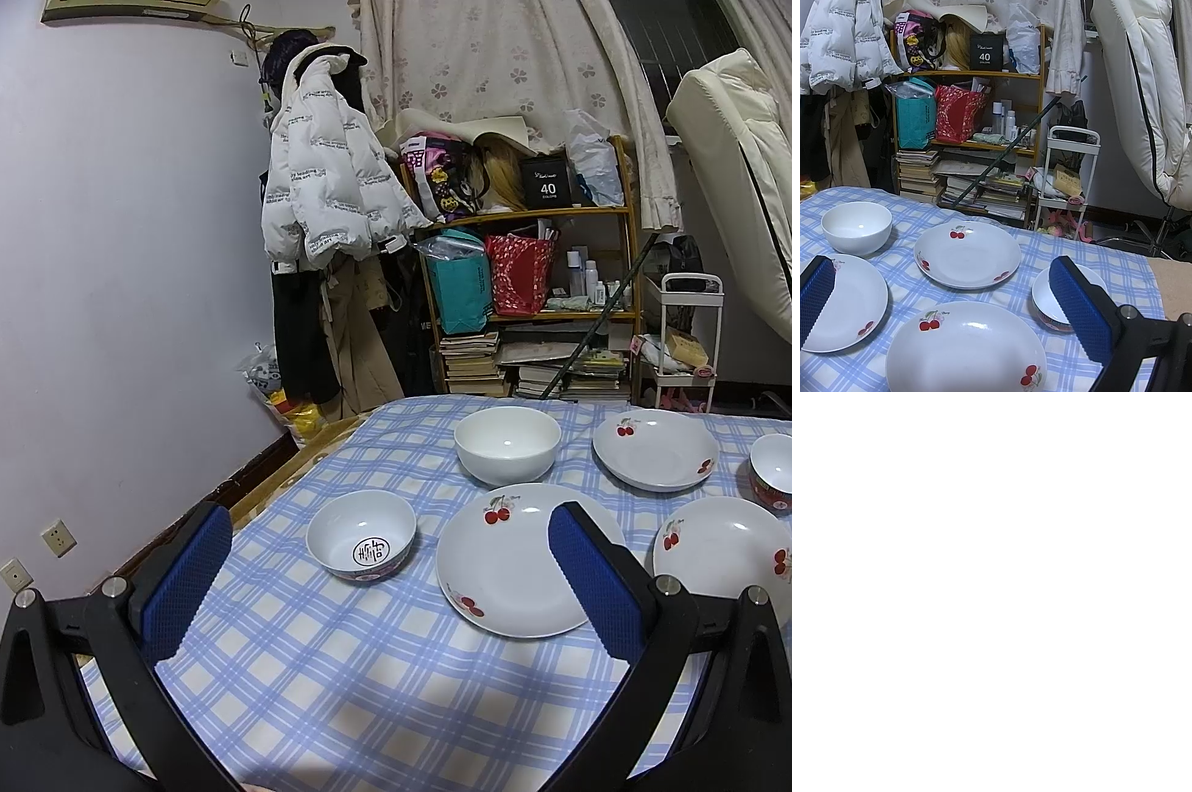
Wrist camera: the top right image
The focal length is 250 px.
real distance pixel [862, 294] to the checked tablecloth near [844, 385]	6 in
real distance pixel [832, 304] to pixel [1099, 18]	47 in
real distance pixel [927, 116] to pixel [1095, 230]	41 in
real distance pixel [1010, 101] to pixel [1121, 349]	47 in
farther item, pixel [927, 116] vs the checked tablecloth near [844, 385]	Pixel [927, 116]
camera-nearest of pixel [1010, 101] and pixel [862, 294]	Pixel [862, 294]
